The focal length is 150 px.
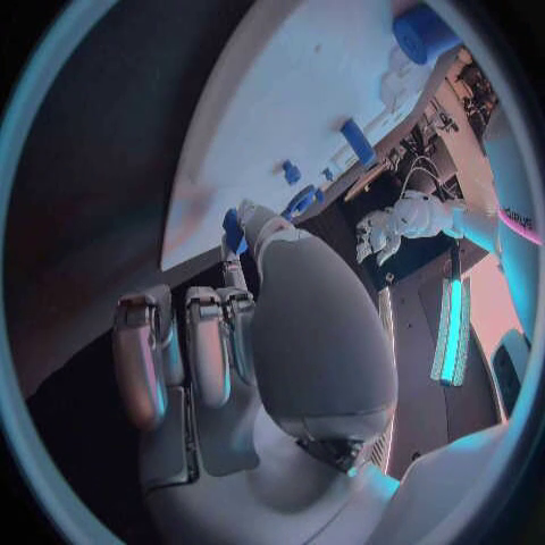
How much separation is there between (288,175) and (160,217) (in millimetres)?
108

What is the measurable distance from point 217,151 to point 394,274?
10.467ft

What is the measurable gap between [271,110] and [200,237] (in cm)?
13.2

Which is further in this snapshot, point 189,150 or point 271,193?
point 271,193

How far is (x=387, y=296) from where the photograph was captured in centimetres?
210.1

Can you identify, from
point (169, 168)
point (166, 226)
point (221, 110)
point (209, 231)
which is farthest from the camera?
point (209, 231)

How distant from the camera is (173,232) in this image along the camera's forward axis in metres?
0.120

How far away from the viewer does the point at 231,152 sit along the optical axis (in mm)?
73

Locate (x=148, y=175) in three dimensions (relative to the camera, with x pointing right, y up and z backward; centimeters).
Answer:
(-7.0, 4.6, -6.7)

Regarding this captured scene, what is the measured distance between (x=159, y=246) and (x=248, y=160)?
108 mm

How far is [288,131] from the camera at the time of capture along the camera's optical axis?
0.084 m

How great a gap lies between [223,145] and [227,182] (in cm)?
2.8

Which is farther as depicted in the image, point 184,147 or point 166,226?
point 166,226

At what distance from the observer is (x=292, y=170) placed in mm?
115

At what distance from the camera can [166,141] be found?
0.196 feet

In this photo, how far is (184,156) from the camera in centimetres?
7.1

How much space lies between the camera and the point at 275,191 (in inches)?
7.42

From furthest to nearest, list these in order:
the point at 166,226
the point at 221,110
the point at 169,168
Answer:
the point at 166,226, the point at 169,168, the point at 221,110

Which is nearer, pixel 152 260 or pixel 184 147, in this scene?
pixel 184 147

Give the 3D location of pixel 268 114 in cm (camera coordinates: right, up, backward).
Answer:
(0.0, 6.6, -6.3)

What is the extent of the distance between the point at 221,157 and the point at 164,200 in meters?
0.054

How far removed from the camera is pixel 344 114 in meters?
0.096

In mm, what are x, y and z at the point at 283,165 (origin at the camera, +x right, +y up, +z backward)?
(14, 75, -120)
